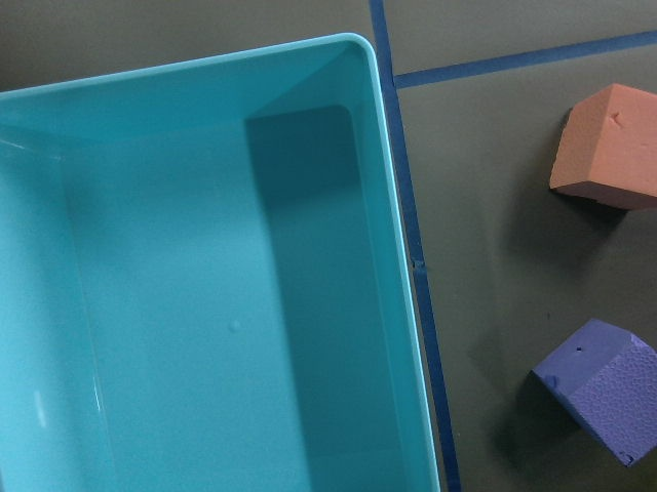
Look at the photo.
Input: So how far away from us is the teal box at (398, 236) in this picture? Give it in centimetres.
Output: About 25.3 cm from the camera.
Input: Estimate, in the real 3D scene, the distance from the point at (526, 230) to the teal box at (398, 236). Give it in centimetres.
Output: I'd say 14.7 cm.
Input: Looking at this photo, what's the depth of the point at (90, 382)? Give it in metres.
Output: About 0.359 m.
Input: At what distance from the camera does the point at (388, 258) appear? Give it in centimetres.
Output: Its depth is about 29.4 cm.
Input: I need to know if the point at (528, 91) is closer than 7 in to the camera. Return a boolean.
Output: False
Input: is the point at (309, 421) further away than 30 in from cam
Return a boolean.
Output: False
